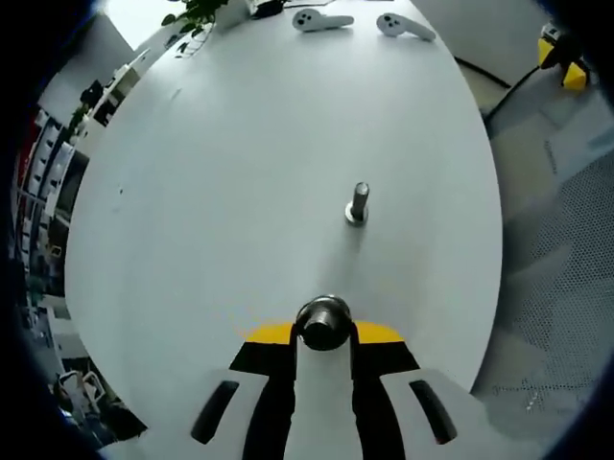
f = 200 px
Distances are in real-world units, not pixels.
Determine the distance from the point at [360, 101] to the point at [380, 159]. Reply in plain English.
The actual distance between the point at [360, 101] and the point at [380, 159] is close to 0.092 m.
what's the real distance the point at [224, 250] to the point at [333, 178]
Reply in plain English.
distance from the point at [224, 250] to the point at [333, 178] is roughly 0.130 m
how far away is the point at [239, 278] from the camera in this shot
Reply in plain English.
The z-distance from the camera to the point at [239, 278] is 0.182 m.
